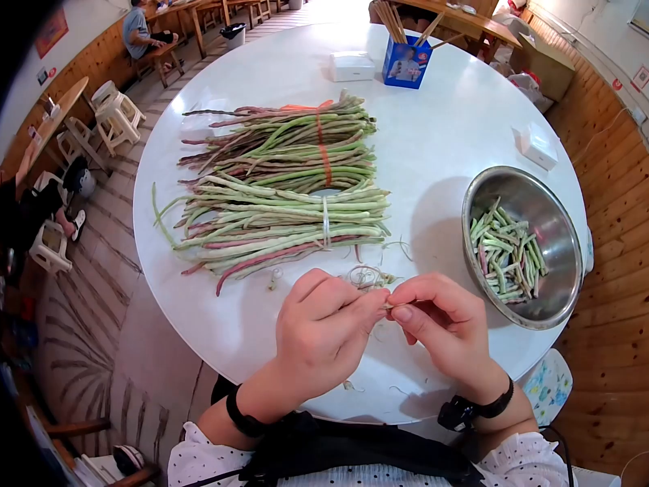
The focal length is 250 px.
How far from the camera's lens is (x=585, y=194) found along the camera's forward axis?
80.3 cm

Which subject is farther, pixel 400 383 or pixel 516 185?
pixel 516 185

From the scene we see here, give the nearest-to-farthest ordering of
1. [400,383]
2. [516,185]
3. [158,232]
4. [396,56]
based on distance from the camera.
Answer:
[400,383], [516,185], [158,232], [396,56]

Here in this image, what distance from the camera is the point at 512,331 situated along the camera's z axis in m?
0.304

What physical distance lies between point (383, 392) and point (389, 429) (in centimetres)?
5.7

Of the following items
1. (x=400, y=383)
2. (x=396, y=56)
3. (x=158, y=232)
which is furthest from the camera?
(x=396, y=56)

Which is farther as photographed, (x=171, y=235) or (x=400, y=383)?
(x=171, y=235)

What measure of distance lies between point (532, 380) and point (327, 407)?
740 mm

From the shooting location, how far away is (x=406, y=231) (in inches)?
14.85

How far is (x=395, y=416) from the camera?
28.1cm

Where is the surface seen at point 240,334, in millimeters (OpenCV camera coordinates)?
(-125, 130, 329)

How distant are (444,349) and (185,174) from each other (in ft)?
1.654

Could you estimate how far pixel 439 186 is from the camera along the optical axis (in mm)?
408

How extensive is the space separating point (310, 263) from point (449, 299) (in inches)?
8.59

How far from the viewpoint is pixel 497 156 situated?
44.2 cm

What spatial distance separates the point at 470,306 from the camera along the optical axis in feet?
0.587

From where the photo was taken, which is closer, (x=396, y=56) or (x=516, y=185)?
(x=516, y=185)

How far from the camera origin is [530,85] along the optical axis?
105.2cm

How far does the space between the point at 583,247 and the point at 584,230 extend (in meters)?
0.050

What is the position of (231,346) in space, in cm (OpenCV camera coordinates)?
(-13.8, 14.7, 32.3)

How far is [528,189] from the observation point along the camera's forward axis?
326 millimetres

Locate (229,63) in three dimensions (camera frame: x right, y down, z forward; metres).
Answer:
(-0.281, -0.482, 0.518)

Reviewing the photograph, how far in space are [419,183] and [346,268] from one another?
0.203 metres
